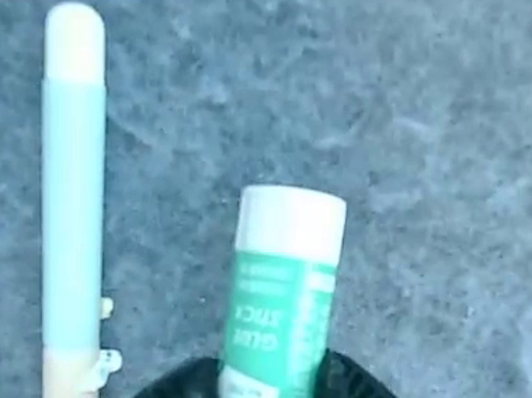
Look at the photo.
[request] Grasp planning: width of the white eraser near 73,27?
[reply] Looks like 11 mm.
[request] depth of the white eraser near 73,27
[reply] Roughly 124 mm from the viewpoint.
